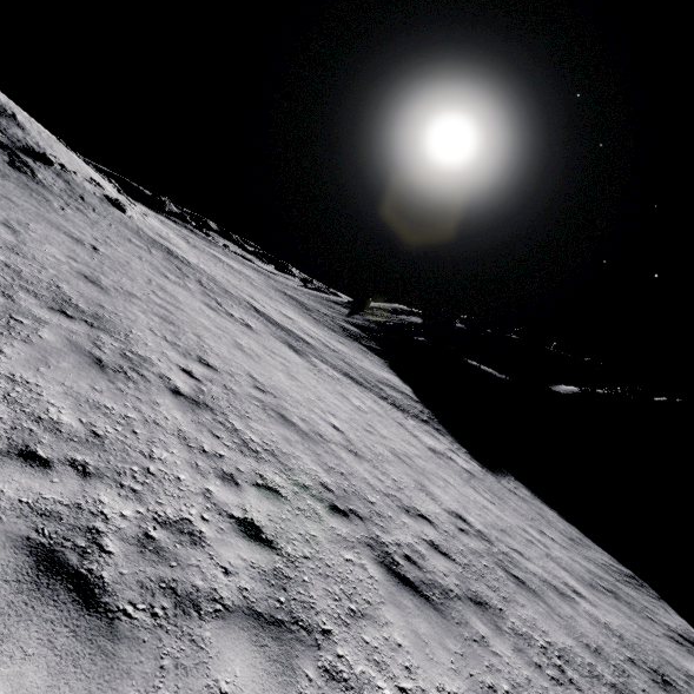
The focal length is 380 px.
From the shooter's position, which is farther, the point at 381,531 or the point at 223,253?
the point at 223,253

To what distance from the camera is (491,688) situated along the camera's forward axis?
435cm

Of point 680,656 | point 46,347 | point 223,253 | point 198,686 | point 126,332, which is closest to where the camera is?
point 198,686

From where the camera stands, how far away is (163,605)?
3.01 meters

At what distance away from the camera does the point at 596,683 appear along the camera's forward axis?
5.84 metres

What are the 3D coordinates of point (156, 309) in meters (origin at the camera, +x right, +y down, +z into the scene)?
(-5.11, -1.00, 10.29)

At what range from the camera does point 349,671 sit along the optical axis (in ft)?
11.3

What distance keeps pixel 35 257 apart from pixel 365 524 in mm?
8943

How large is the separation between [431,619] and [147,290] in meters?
11.1

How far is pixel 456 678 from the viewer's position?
4.17 metres

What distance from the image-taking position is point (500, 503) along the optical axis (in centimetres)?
1349

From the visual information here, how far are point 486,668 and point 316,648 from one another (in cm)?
266

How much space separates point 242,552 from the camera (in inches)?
159

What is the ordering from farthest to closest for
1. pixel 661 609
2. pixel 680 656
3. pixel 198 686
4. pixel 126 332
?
pixel 661 609 > pixel 680 656 > pixel 126 332 > pixel 198 686

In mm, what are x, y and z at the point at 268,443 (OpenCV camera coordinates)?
(-1429, 1766, 6856)

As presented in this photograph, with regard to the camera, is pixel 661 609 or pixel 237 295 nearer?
pixel 661 609

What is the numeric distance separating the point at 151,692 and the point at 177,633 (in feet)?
1.44

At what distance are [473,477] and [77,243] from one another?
52.2 ft

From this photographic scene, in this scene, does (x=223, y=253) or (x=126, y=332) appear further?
(x=223, y=253)

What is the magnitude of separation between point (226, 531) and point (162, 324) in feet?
21.8

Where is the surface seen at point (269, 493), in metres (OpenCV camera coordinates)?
(-1.11, 2.11, 5.41)

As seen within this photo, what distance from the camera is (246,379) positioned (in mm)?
9399

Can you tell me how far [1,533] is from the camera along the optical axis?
2815mm
